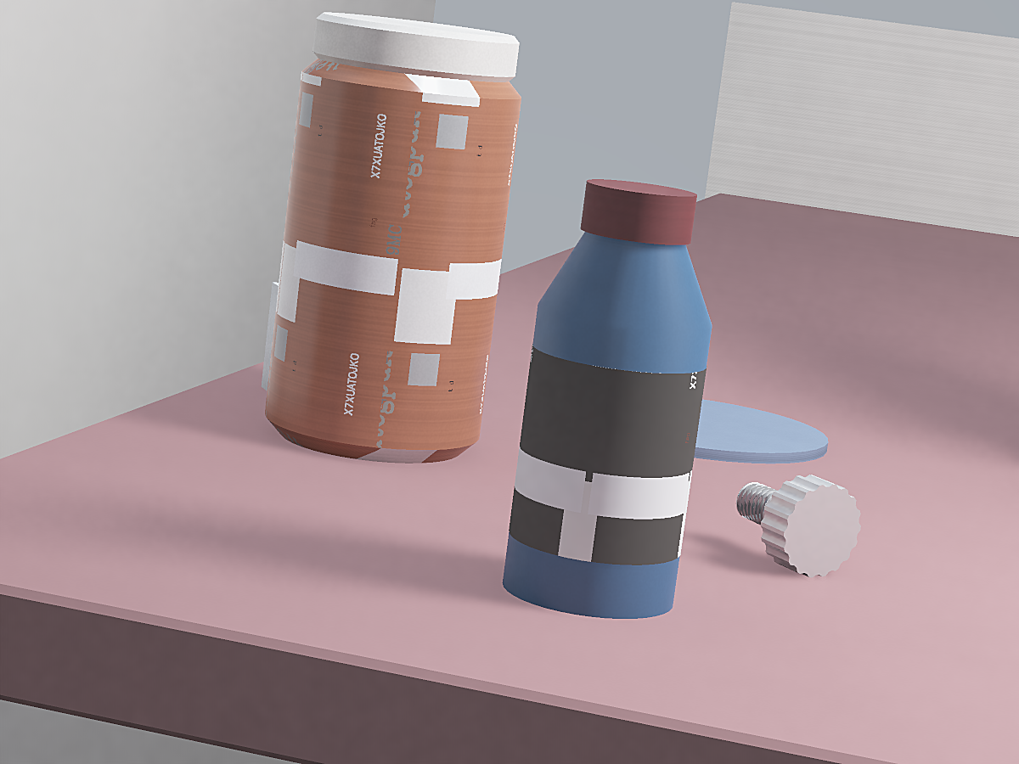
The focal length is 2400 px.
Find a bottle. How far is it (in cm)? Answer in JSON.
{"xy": [611, 412], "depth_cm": 63.1}
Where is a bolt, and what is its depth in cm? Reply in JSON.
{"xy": [803, 523], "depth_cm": 70.8}
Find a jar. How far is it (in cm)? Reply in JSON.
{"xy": [393, 238], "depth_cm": 77.8}
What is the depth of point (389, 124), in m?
0.771
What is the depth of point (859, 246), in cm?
166.8
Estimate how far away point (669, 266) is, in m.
0.635
